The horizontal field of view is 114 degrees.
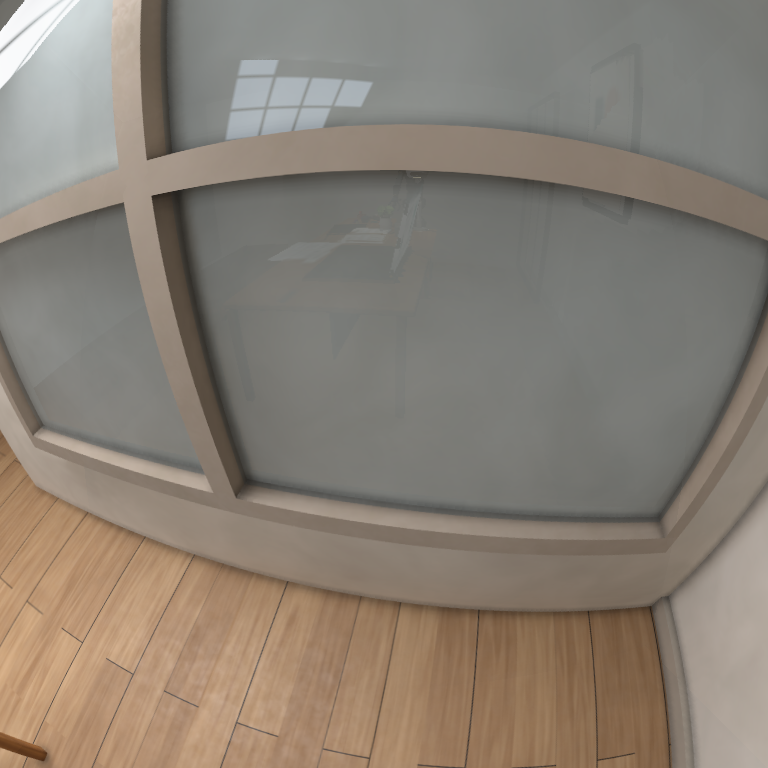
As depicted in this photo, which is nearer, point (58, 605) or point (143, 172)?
point (143, 172)

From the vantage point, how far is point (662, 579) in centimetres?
109.3

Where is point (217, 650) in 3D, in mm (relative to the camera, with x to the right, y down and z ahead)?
(-649, 1038, 1160)

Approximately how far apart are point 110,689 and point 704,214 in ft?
7.32

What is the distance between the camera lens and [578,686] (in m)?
1.00

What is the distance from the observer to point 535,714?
941 mm

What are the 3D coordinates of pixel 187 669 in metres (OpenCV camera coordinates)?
(-0.757, 1.100, 1.069)

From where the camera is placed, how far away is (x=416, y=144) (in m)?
0.48

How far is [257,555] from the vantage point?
1.38m

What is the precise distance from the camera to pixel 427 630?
127.8cm

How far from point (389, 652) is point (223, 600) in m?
0.72

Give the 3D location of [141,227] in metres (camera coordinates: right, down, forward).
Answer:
(-0.475, -0.306, 0.611)

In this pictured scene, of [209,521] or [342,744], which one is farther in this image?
[209,521]

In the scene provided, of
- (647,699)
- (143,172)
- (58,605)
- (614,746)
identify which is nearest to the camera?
(143,172)

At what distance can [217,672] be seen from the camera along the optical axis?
1.08 m

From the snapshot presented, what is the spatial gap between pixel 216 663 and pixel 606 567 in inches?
58.01

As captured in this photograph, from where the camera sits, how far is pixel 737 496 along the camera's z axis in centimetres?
81.5

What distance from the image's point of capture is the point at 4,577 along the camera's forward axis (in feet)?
3.84

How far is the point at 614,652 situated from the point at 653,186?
1601mm

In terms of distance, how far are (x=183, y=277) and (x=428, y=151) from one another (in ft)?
1.82

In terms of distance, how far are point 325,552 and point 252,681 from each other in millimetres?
608

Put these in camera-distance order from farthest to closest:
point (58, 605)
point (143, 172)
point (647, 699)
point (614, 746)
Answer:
point (58, 605)
point (647, 699)
point (614, 746)
point (143, 172)
